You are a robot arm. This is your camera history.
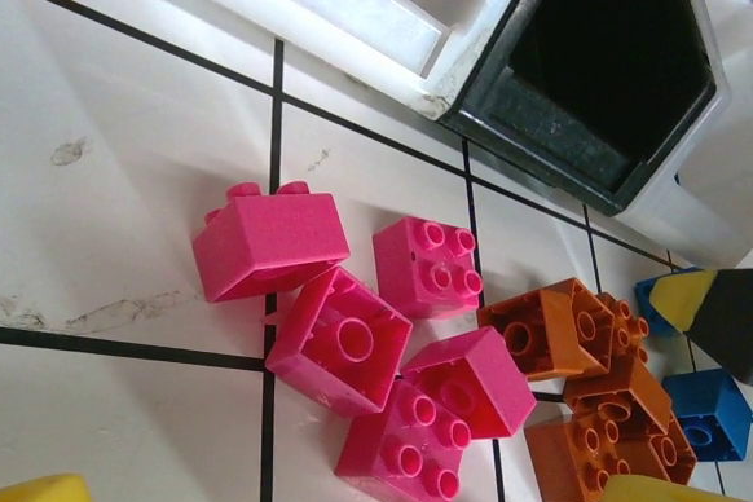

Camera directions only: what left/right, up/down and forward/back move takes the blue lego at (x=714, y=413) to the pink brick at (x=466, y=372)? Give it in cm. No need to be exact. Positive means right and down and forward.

-14, -3, -9

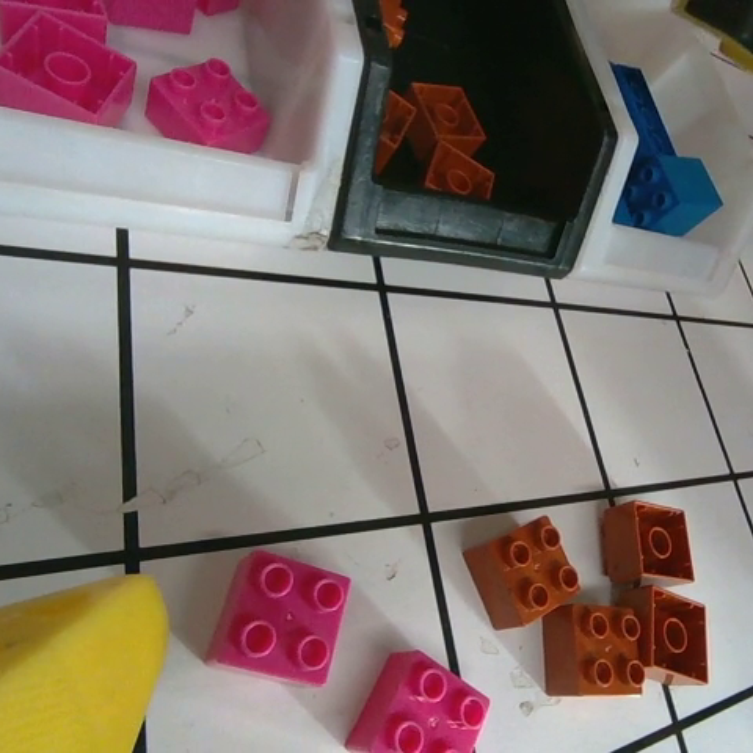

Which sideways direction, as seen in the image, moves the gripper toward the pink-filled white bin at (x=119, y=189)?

left

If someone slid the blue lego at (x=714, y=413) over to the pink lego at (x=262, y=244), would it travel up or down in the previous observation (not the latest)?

up

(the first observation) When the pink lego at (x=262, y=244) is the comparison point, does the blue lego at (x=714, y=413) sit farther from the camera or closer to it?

farther

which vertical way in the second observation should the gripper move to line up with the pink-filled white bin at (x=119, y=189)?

up

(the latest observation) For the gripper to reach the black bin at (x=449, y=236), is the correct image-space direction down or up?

up

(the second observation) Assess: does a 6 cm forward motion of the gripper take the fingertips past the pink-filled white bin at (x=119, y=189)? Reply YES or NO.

NO

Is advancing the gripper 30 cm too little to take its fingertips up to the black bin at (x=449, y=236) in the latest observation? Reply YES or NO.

NO

